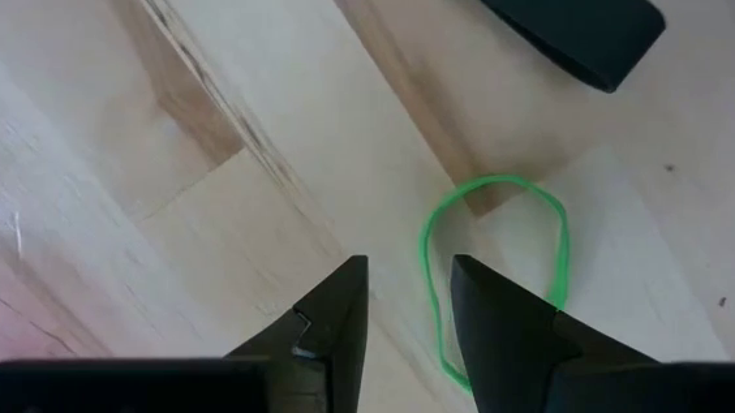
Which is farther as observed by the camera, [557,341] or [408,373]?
[408,373]

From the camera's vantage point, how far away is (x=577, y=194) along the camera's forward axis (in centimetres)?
12.0

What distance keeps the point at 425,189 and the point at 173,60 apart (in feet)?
0.26

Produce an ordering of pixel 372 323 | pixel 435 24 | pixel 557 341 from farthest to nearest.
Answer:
1. pixel 372 323
2. pixel 435 24
3. pixel 557 341

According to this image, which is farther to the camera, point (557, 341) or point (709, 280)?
point (709, 280)

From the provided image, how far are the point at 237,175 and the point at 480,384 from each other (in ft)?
0.28

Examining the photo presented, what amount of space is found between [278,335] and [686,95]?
123mm

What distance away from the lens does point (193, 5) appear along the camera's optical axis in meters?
0.12

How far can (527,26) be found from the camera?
0.10 m

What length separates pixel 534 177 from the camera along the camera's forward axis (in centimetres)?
12.0

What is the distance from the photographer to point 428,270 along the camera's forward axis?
128mm

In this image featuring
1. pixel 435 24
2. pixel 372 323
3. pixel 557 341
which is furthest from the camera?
pixel 372 323

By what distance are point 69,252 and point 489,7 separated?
0.14 metres

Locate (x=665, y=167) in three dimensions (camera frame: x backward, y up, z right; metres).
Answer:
(-0.117, 0.011, 0.085)

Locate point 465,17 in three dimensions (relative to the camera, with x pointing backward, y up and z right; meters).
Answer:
(-0.112, 0.051, 0.026)

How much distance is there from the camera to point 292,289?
0.13 m

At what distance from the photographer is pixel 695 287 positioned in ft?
0.41

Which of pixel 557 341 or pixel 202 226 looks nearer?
pixel 557 341

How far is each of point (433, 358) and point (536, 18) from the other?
102 mm

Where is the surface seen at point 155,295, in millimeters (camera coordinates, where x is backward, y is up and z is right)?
(-135, -28, -67)

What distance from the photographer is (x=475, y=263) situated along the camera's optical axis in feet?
0.32

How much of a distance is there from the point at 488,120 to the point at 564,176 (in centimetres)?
2.8

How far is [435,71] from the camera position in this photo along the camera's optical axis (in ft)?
0.38
